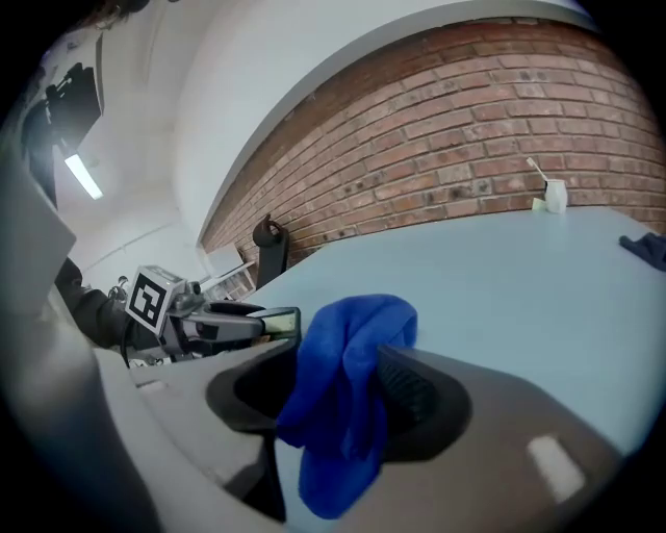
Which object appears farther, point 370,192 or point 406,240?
point 370,192

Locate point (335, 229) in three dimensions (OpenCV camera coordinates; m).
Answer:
(0.013, -0.188, 0.782)

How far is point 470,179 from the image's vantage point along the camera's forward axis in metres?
0.377

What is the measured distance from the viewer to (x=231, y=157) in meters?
0.768

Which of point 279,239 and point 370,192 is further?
point 279,239

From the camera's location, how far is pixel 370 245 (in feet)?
1.769

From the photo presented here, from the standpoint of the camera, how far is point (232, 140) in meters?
0.688

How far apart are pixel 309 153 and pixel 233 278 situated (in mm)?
1406

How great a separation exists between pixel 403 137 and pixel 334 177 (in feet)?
1.068

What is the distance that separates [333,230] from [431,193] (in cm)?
47.4

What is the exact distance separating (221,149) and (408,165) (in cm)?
115.2

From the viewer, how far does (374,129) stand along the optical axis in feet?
1.534

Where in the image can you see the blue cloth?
[350,385]

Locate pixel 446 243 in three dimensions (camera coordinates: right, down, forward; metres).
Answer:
(0.279, -0.059, 0.337)

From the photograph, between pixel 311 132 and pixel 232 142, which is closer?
pixel 311 132

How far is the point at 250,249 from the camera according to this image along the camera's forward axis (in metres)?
1.446

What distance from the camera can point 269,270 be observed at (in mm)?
931

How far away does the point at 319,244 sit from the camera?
887mm
